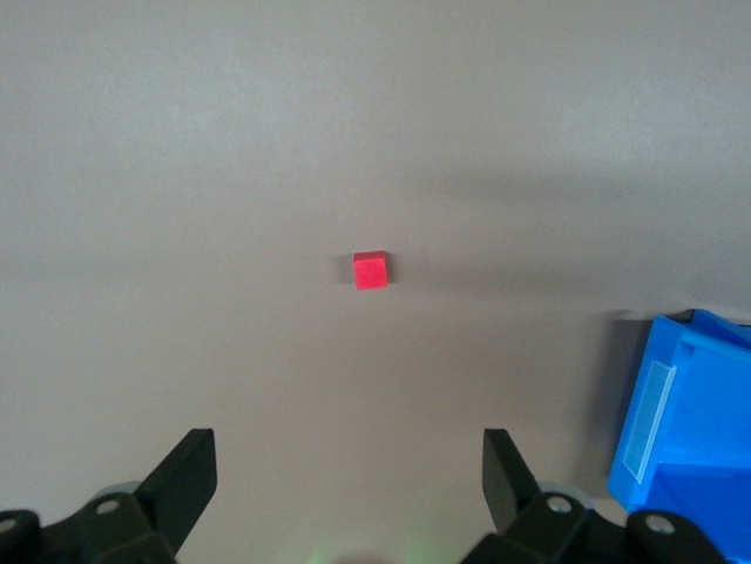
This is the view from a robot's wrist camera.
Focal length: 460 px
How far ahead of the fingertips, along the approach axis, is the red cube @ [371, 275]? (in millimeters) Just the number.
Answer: 348
